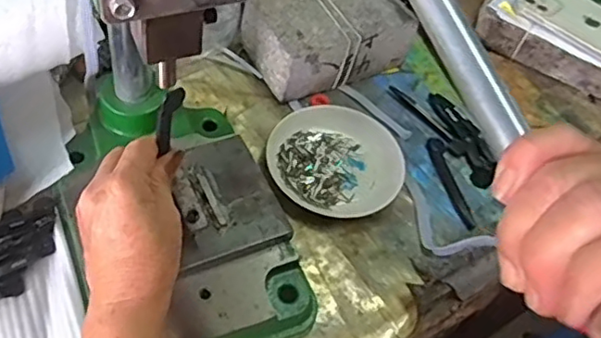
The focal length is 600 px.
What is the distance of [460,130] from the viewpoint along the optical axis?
59.9 centimetres

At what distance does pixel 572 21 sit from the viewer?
2.137ft

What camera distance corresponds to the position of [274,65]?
57.3 centimetres

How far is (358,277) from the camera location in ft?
1.623

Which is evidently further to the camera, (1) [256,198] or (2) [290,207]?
(2) [290,207]

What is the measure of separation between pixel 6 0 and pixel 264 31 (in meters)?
0.238

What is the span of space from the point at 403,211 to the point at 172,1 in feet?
1.062

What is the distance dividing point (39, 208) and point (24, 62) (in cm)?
11.8

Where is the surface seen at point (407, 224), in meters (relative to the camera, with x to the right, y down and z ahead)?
(0.088, 0.046, 0.532)

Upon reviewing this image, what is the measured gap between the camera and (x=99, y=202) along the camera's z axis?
0.342 meters

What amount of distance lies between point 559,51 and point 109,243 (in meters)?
0.510

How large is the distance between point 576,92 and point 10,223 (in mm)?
566

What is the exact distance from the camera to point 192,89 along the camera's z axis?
59.0 cm

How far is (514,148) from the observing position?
0.728 feet

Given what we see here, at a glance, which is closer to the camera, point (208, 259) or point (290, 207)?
point (208, 259)

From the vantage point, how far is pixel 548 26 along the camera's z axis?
0.649 m

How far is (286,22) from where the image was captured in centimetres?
57.4

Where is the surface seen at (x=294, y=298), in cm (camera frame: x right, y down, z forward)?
(-0.7, 9.3, 44.9)

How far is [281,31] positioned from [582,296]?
421 mm

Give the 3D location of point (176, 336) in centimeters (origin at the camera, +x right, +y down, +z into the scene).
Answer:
(-8.4, 11.0, 40.1)
